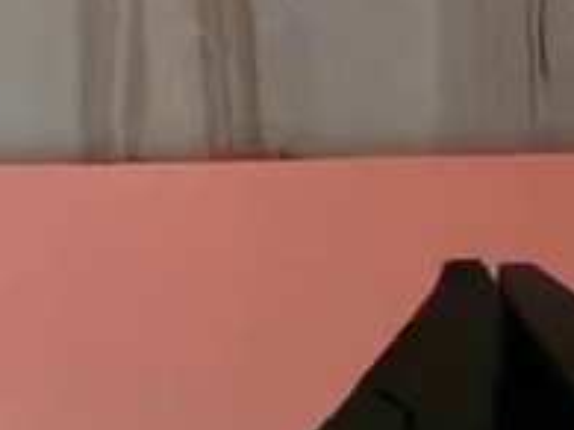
Pixel column 472, row 213 is at a depth of 132 mm.
The estimated distance from the orange sheet at column 360, row 290 to pixel column 289, row 51 is 36 mm.
A straight line from pixel column 366, row 351 to pixel column 281, row 98 would be 39 mm long.
The distance between the camera and pixel column 289, row 51 comes out to 135 mm.
